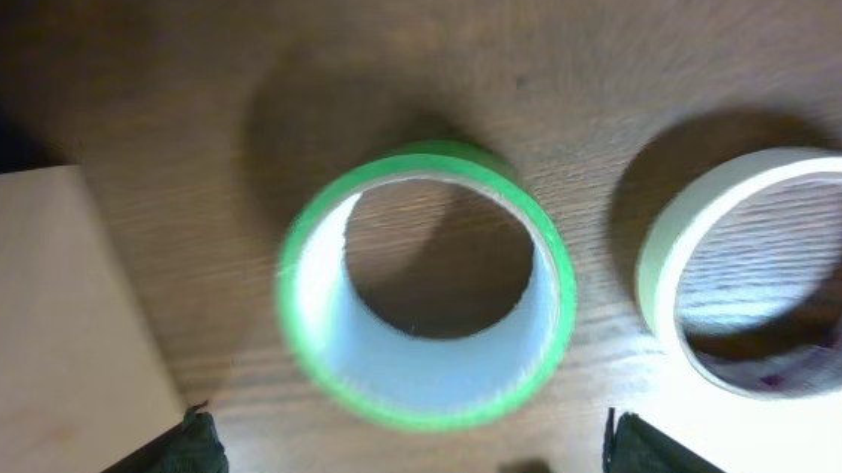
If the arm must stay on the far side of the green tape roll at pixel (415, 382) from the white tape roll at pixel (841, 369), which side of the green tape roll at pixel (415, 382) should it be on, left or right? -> left
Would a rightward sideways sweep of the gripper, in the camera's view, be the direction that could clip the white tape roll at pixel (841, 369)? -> yes
